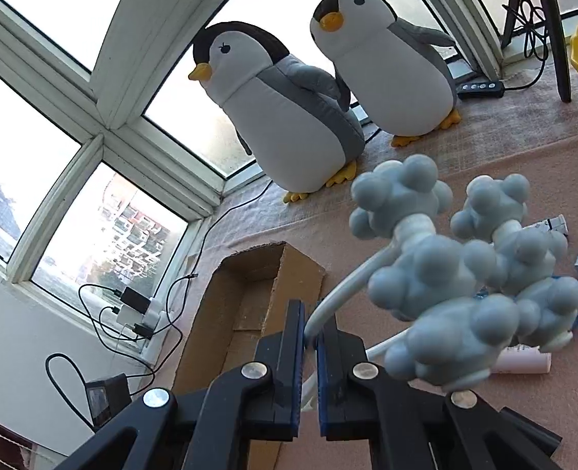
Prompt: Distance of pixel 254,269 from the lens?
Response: 448mm

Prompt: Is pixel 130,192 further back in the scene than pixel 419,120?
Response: yep

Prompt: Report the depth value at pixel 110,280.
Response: 685mm

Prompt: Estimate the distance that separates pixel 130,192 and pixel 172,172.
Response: 133mm

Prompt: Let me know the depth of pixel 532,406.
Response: 140mm

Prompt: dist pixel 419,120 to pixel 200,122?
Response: 498mm

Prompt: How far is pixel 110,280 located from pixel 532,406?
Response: 807mm

